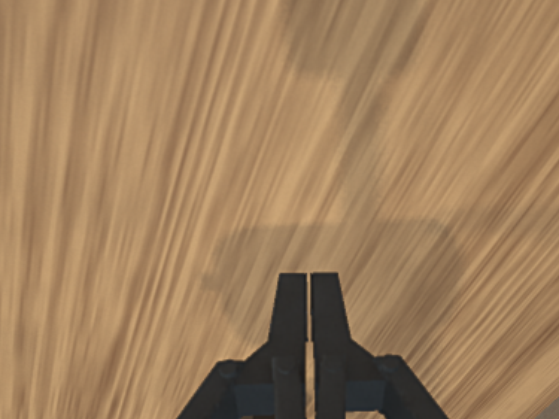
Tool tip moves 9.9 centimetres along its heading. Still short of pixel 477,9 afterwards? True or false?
false

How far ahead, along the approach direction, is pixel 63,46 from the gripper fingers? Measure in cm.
3.2

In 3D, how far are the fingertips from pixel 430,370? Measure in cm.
14.6

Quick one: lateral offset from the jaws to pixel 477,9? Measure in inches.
right by 2.3

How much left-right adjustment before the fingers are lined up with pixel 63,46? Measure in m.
left by 0.076

